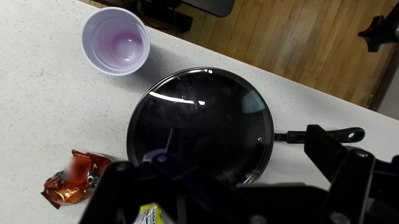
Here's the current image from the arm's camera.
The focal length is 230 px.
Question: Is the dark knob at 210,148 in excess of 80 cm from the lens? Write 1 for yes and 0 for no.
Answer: 0

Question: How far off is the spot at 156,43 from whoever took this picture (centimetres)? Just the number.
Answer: 43.7

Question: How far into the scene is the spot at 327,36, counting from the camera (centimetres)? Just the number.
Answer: 142.8

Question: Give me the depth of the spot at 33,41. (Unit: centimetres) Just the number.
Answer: 40.0

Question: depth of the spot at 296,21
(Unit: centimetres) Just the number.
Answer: 137.3

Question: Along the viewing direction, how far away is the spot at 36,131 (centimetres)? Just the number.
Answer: 43.0

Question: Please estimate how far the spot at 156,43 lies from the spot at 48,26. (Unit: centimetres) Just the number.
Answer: 18.7

